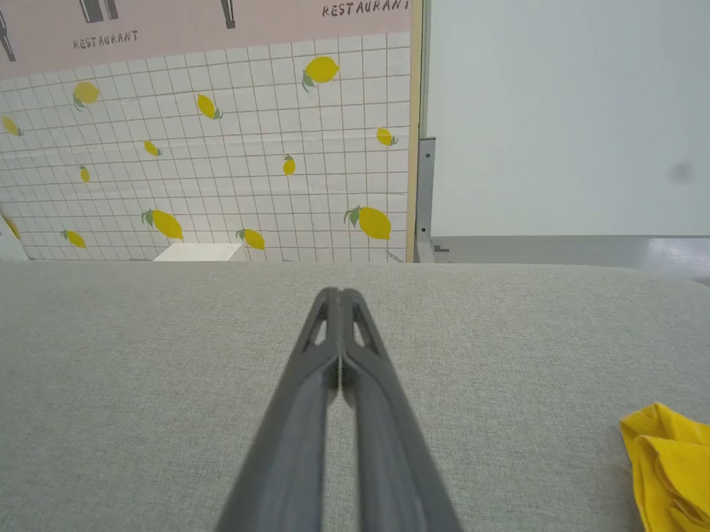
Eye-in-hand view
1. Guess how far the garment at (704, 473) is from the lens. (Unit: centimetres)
From where the picture was taken, the garment at (704, 473) is about 17.9cm away.
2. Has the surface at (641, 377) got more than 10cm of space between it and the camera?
yep
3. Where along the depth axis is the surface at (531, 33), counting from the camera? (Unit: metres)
Looking through the camera, the surface at (531, 33) is about 0.867m away.
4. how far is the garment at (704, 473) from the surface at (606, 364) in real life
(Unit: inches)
In the real scene, the surface at (606, 364) and the garment at (704, 473) are separated by 4.3in, point to point.
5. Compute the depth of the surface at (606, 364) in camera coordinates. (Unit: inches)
The surface at (606, 364) is at a depth of 11.2in.
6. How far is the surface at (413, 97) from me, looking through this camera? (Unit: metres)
The camera sees the surface at (413, 97) at a depth of 0.799m.
